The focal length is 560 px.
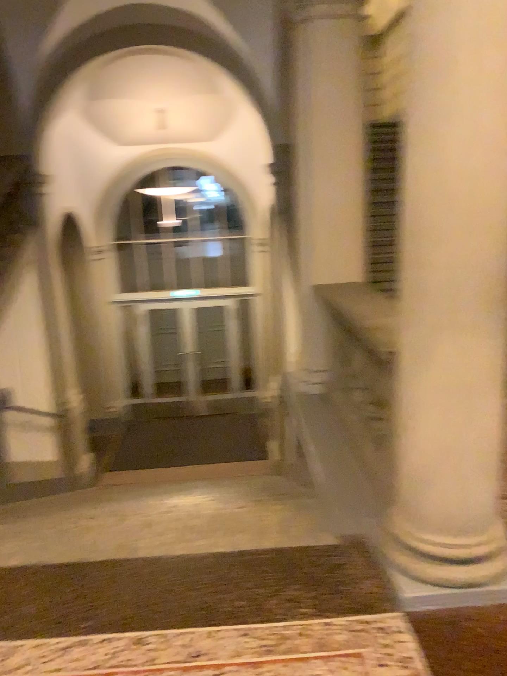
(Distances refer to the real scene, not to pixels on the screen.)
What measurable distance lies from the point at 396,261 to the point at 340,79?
261cm

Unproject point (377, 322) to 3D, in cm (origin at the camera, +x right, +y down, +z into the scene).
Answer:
(53, -4, 237)

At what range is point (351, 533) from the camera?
2.50 metres

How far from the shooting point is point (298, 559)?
7.80 feet

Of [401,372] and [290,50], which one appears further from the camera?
[290,50]

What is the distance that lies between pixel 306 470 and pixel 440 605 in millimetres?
1460

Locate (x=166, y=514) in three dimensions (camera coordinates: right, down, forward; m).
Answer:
(-0.43, 0.92, 2.80)

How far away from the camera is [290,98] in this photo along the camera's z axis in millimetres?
4117

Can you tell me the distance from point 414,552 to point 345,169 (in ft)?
9.57

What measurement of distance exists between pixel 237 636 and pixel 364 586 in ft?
1.77

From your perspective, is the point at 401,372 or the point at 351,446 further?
the point at 351,446

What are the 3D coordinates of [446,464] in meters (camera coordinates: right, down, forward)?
(0.72, 0.50, 2.07)

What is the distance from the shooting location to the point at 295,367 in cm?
464

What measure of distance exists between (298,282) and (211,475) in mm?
1714

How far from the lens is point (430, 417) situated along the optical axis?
203cm

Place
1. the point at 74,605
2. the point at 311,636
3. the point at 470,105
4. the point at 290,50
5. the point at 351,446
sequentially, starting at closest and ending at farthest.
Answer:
the point at 470,105 → the point at 311,636 → the point at 74,605 → the point at 351,446 → the point at 290,50

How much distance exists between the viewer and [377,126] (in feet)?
6.56

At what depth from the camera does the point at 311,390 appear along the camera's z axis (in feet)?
14.2

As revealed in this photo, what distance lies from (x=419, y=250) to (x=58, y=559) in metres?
1.98

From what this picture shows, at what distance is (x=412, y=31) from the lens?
180cm

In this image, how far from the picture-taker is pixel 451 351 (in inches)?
77.5

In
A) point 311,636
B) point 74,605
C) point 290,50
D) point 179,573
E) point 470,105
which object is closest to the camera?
point 470,105

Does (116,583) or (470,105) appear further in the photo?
(116,583)
